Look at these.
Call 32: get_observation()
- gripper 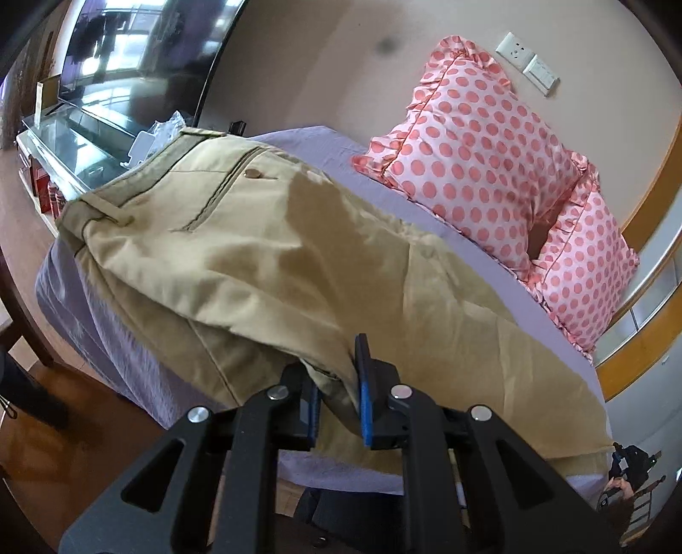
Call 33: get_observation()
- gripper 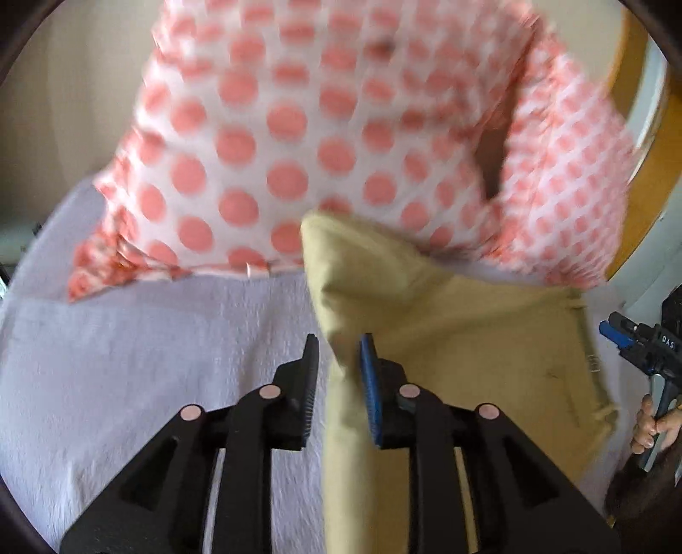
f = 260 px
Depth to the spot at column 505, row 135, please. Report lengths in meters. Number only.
0.297

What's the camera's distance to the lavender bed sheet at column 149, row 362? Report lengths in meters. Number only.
0.138

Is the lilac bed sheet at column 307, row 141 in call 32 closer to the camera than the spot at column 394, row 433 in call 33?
No.

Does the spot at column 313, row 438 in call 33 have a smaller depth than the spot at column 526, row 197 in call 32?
Yes.

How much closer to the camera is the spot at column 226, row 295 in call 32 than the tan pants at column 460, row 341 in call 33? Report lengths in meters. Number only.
0.088

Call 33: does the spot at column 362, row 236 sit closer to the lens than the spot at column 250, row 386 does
No.

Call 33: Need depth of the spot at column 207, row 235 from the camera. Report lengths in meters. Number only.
0.172

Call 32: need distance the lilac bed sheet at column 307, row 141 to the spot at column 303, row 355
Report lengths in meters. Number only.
0.396

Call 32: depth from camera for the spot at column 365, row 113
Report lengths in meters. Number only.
0.548

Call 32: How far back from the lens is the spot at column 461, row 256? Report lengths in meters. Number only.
0.387

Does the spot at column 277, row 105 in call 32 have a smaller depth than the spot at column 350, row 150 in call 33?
No.

